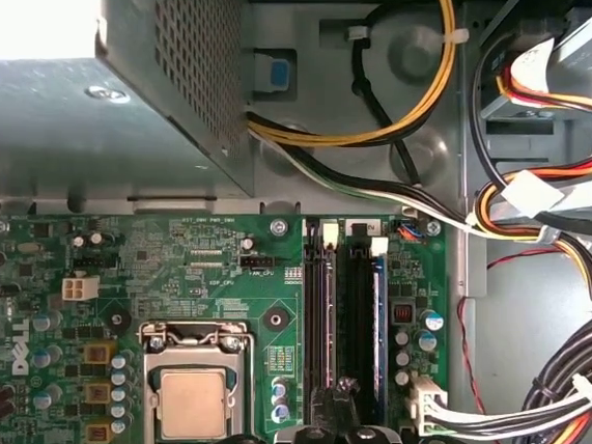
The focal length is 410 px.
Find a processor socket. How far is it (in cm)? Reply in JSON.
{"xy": [191, 411], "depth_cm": 18.6}
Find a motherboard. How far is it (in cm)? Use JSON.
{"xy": [143, 338], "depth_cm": 18.9}
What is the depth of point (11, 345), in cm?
19.3
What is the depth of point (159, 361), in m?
0.187
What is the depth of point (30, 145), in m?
0.102
